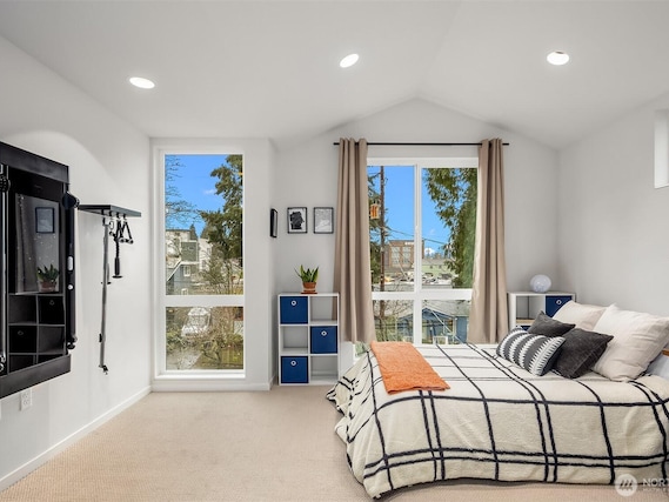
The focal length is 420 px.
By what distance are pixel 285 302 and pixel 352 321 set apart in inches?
28.4

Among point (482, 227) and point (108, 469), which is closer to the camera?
point (108, 469)

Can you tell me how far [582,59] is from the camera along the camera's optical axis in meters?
2.99

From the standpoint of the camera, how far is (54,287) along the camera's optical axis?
257 cm

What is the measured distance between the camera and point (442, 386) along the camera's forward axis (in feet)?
7.79

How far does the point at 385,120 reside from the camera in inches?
177

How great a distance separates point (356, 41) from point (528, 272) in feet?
9.94

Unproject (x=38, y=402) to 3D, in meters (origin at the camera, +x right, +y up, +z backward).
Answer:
(-1.77, -0.90, -2.55)

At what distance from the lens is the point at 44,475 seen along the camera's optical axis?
245 cm

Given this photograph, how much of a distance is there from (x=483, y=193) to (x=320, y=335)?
2.25 metres

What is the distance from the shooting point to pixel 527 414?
7.38 feet

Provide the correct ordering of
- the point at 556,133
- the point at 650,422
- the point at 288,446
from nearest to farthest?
1. the point at 650,422
2. the point at 288,446
3. the point at 556,133

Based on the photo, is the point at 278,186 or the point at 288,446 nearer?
the point at 288,446

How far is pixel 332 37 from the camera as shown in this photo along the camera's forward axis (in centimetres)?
273

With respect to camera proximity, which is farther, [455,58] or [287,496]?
[455,58]

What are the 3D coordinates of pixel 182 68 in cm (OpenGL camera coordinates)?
(-99, 120, -278)

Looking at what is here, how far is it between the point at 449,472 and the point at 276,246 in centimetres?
284

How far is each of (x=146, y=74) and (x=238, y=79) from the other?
60 centimetres

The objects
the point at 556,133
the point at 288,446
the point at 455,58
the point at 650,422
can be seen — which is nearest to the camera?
the point at 650,422

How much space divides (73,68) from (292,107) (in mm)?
1573

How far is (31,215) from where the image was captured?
7.77 feet

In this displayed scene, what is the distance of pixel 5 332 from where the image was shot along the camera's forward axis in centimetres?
217

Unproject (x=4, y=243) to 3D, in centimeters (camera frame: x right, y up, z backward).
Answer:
(-166, 4, -216)
